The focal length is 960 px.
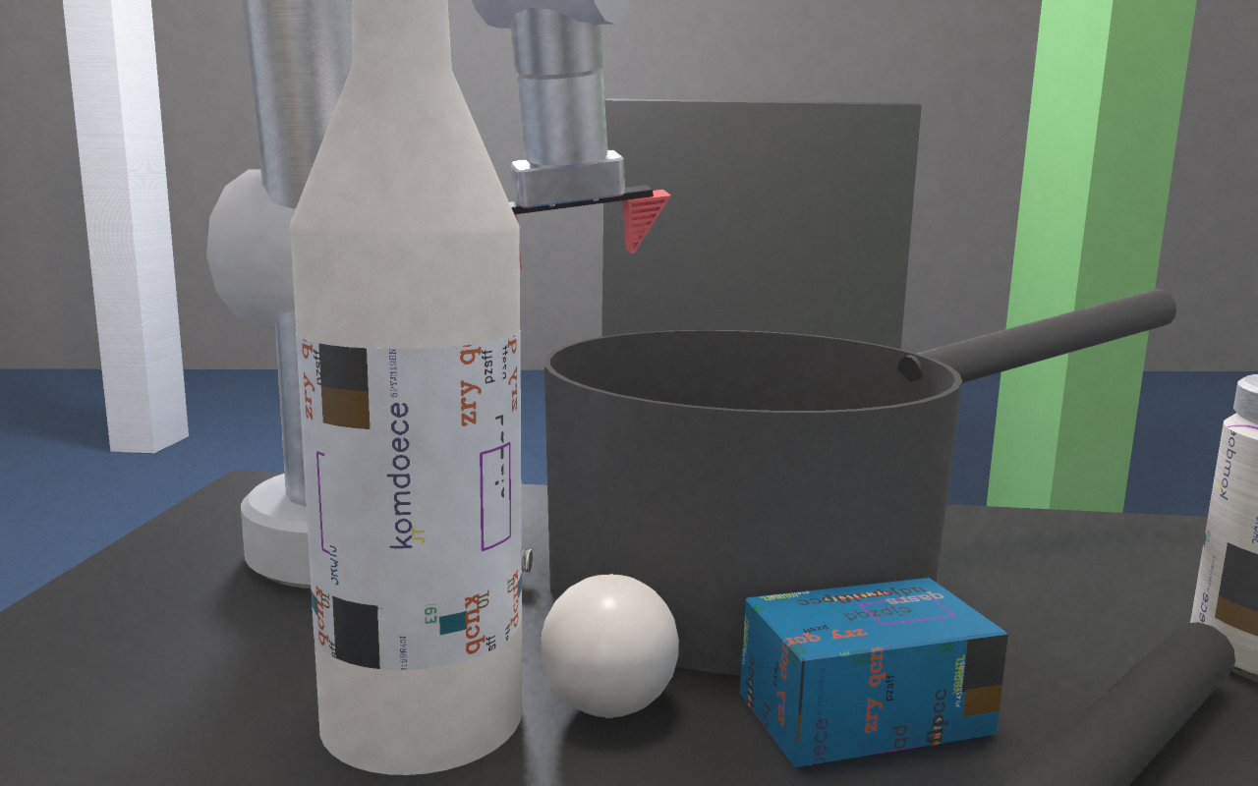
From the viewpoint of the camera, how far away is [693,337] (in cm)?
56.2

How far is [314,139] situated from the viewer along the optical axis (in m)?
0.441

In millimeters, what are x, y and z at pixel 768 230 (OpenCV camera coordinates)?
(316, -369, 2168)

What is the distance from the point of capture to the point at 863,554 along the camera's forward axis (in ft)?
1.301

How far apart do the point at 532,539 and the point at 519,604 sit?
19.2cm

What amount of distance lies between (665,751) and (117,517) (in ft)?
7.479

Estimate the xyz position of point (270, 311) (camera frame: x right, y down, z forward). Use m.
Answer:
(-0.178, -0.040, 0.474)

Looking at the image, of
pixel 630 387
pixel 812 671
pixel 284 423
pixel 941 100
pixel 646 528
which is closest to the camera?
pixel 812 671

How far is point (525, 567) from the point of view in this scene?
482 mm

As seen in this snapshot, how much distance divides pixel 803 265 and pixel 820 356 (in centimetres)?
167.4

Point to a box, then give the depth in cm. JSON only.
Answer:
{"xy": [870, 669], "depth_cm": 33.8}

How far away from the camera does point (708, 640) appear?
40.0 cm

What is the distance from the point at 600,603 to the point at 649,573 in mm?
55

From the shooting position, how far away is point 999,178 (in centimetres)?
402.0

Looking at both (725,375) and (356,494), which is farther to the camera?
(725,375)

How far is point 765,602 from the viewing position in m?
0.372

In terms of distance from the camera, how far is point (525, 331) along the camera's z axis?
13.093 feet

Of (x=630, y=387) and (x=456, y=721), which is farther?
(x=630, y=387)
